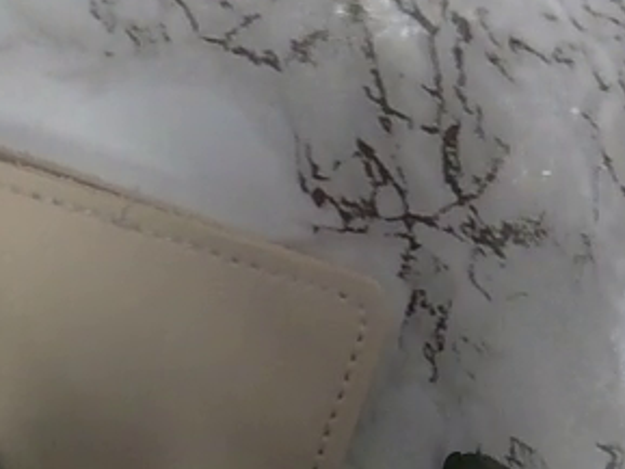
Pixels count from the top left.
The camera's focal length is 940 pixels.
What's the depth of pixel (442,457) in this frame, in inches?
approx. 5.9 inches
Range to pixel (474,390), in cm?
approx. 14.8 centimetres
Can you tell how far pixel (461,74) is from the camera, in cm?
approx. 14.3 centimetres
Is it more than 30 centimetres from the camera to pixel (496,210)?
no
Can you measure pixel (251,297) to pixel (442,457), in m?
approx. 0.041 metres
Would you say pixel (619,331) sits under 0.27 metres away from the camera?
yes
